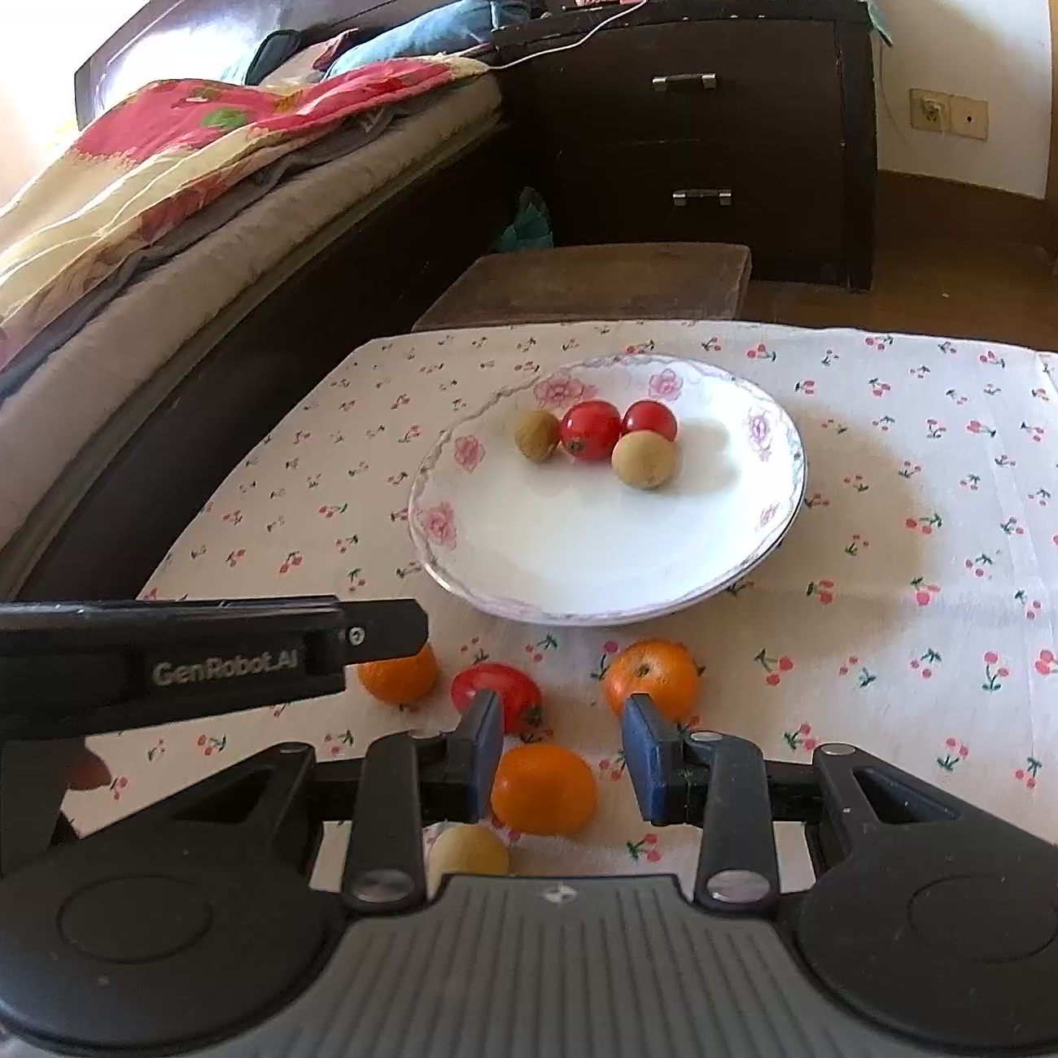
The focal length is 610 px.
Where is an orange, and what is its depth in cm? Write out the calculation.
Position in the image: (659, 670)
Endpoints: (604, 675), (698, 683)
Apparent span = sqrt((698 - 604)^2 + (683 - 675)^2) = 94 px
Physical span: about 3.5 cm
Depth = focal length * physical span / apparent span = 610 * 3.5 / 94 = 22.7 cm
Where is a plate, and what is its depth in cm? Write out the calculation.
Position in the image: (555, 541)
Endpoints: (413, 540), (801, 443)
Apparent span = sqrt((801 - 413)^2 + (540 - 443)^2) = 400 px
Physical span: about 18.3 cm
Depth = focal length * physical span / apparent span = 610 * 18.3 / 400 = 27.9 cm
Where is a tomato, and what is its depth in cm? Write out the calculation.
Position in the image: (592, 424)
Endpoints: (560, 430), (621, 430)
Apparent span = 621 - 560 = 61 px
Physical span: about 3.1 cm
Depth = focal length * physical span / apparent span = 610 * 3.1 / 61 = 31.0 cm
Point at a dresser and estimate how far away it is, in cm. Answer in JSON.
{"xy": [700, 119], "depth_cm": 70.6}
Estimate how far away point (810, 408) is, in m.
0.322
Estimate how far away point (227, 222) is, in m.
0.414
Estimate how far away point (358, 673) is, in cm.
24.6
